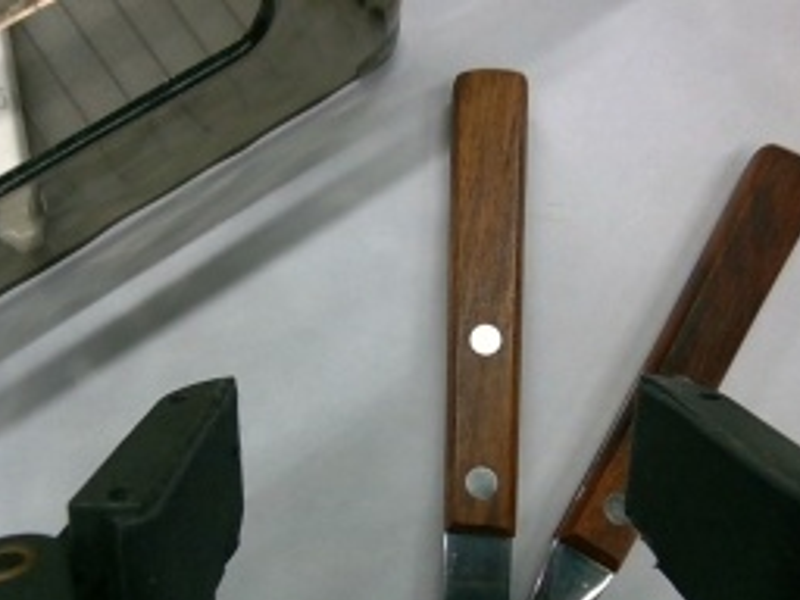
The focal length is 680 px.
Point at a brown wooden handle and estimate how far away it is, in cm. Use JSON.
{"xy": [489, 167], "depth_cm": 14.1}
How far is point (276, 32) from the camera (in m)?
0.121
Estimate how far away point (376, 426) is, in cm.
13.9
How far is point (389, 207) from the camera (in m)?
0.149
